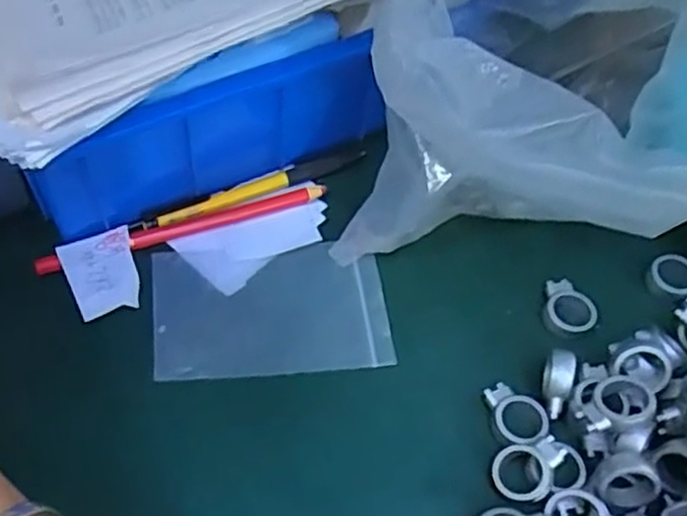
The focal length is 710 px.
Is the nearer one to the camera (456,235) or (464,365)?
(464,365)

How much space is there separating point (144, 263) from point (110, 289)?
0.03 metres

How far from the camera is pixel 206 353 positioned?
1.170 feet

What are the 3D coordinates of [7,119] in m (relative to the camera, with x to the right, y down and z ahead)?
(-0.154, -0.064, 0.317)

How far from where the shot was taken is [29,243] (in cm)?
39.9

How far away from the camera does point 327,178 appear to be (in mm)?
432

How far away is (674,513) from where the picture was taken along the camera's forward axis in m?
0.32

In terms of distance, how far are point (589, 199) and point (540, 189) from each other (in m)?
0.02

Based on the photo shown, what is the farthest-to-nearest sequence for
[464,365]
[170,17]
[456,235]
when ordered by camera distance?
1. [456,235]
2. [464,365]
3. [170,17]

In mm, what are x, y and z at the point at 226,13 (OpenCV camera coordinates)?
(-55, -113, 333)

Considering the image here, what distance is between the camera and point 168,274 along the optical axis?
38.2 centimetres

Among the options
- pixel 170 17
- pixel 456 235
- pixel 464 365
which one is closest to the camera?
pixel 170 17

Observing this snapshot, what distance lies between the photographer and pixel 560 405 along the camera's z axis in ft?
1.14

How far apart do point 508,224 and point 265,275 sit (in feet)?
0.47

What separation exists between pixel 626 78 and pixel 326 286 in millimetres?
194

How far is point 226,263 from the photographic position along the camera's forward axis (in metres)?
0.39

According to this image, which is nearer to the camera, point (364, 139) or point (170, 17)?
point (170, 17)

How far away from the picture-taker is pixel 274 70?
0.36 metres

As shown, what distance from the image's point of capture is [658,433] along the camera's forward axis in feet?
1.12

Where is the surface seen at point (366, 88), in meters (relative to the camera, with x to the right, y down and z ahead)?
(0.012, -0.093, 0.402)

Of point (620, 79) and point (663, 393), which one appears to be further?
point (620, 79)

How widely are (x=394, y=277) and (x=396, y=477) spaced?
11.0cm

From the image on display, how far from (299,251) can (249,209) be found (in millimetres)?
40
